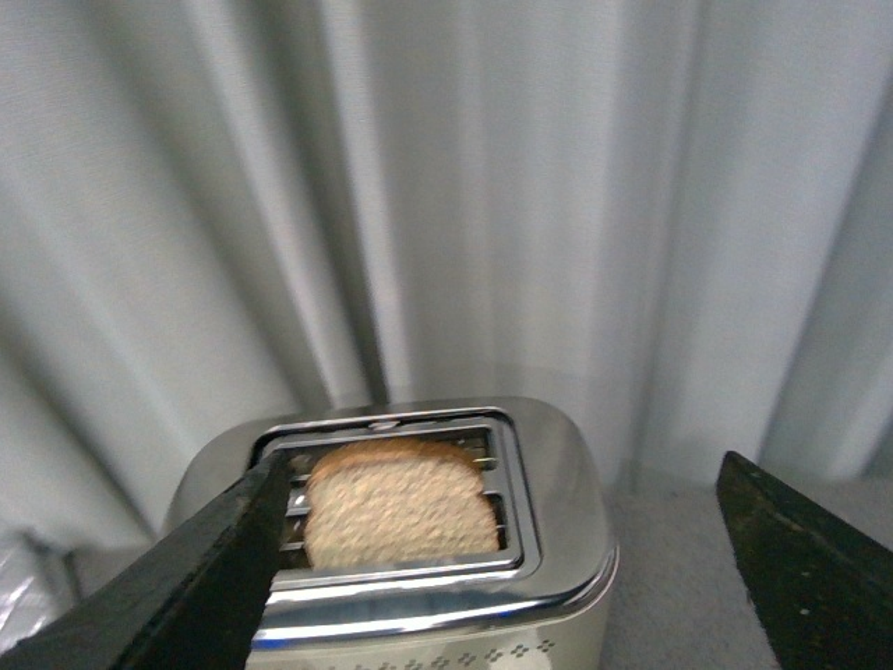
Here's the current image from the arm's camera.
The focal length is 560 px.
The toaster lies to the gripper's right.
The bread lies to the gripper's left.
Counting only the direction the gripper points, the toaster is ahead of the jaw tips by 14.1 centimetres.
